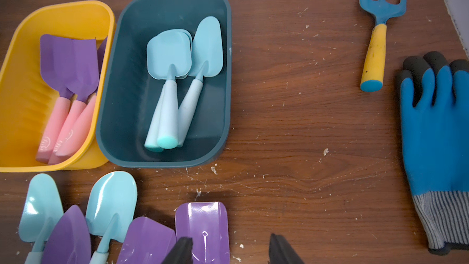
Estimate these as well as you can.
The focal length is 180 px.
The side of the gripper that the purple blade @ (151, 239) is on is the left.
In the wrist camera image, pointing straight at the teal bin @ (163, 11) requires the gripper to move up.
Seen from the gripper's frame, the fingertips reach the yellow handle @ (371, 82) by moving 0.207 metres right, 0.051 metres up and 0.206 metres forward.
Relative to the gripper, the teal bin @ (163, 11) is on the left.
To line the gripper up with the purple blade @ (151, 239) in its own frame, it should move 0.099 metres left and 0.116 metres down.
